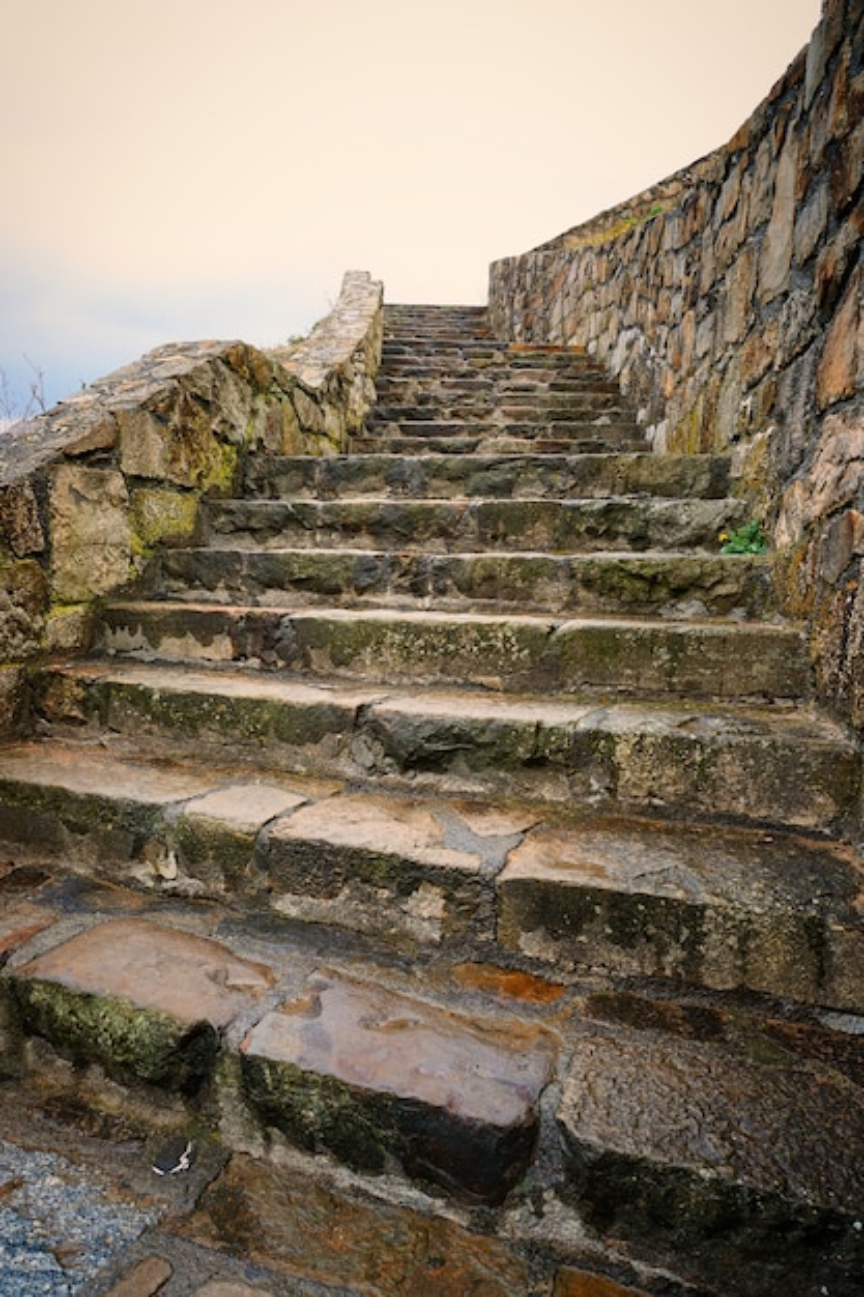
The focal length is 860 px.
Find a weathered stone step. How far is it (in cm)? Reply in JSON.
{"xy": [475, 651], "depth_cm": 220.4}
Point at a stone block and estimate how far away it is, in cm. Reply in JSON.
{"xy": [349, 1237], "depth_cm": 121.0}
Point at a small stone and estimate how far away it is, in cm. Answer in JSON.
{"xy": [400, 1084], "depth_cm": 127.8}
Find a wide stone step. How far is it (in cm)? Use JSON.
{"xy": [475, 742], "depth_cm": 189.5}
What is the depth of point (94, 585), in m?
2.56
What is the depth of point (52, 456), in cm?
242.1
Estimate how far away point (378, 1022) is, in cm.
140.7
